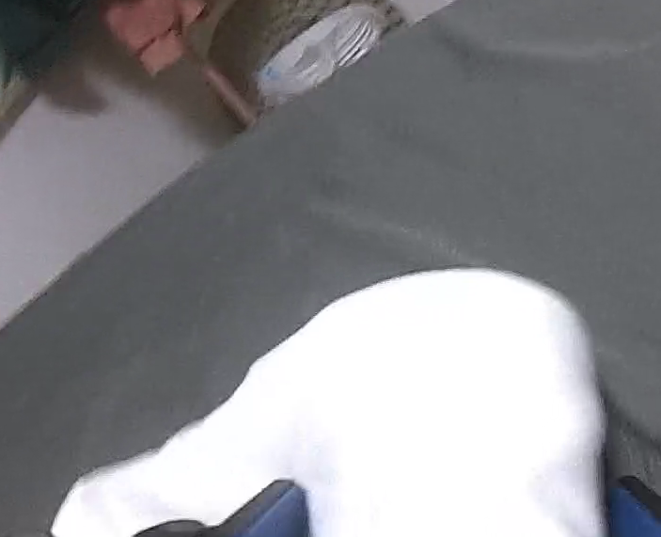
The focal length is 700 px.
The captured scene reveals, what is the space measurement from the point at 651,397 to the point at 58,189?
1416mm

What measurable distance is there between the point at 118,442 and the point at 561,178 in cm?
24.7

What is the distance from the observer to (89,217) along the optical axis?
1.436m

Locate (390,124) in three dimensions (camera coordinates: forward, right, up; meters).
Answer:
(0.357, 0.030, 0.075)

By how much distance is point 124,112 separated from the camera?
5.409 feet

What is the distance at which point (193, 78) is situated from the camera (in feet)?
5.813

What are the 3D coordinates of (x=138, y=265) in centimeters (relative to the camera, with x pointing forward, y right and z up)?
(47.9, -13.5, 0.4)

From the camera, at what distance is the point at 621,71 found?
0.840ft

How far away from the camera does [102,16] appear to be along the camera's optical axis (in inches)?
57.73

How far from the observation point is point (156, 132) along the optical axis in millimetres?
1718

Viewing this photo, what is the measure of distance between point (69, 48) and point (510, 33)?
1.307 meters

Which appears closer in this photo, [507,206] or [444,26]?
[507,206]

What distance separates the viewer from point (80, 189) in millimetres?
1447

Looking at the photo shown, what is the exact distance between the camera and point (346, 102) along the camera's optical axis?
0.416 meters

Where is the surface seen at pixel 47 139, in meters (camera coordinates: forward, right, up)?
(1.413, -0.618, 0.282)

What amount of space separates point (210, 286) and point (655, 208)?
24.3cm

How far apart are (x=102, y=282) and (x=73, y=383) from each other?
105 millimetres

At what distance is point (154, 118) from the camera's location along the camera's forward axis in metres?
1.736

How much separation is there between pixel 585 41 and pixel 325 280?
0.515 ft
